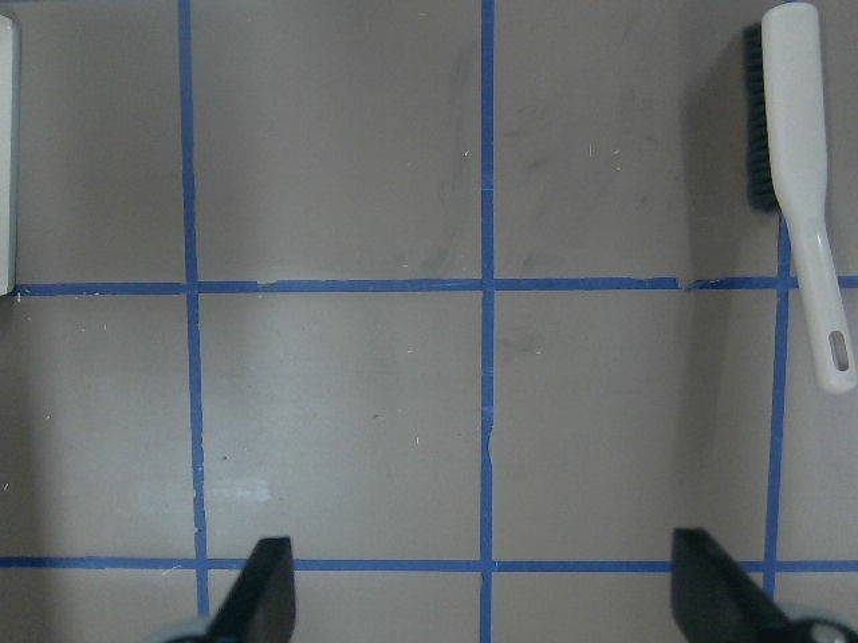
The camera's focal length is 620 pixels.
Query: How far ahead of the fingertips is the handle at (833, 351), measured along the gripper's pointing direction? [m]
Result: 0.265
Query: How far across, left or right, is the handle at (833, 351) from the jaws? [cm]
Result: right 25.8
